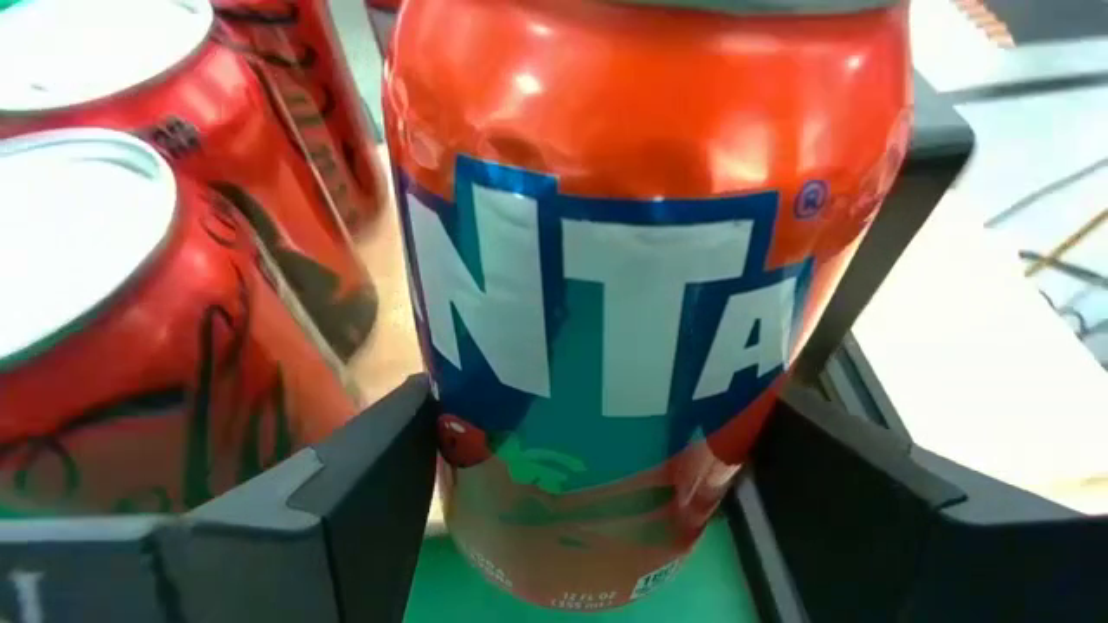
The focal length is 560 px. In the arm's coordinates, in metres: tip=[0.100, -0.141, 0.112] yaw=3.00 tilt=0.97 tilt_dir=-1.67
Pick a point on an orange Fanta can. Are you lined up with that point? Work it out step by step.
Orange Fanta can: at (641, 279)
Where the gripper would land if it went straight down: (606, 404)
Offset right in the picture ≈ 0.002 m
Offset up in the picture ≈ -0.012 m, after correcting for the viewing angle (in raw pixels, the point is above the landing spot)
Picture right, in the arm's axes = (cos(yaw), sin(yaw)) = (cos(3.00), sin(3.00)) = (-0.990, 0.141)
Picture up, in the arm's axes = (-sin(yaw), cos(yaw)) = (-0.141, -0.990)
Move = offset right * picture right + offset up * picture up = 0.002 * (-0.990, 0.141) + (-0.012) * (-0.141, -0.990) = (0.000, 0.012) m
New position = tip + move = (0.100, -0.141) + (0.000, 0.012) = (0.100, -0.129) m
Length of the move = sqrt(0.000^2 + 0.012^2) = 0.012 m
Lined up (within 0.02 m)? 0.012 < 0.02, so yes
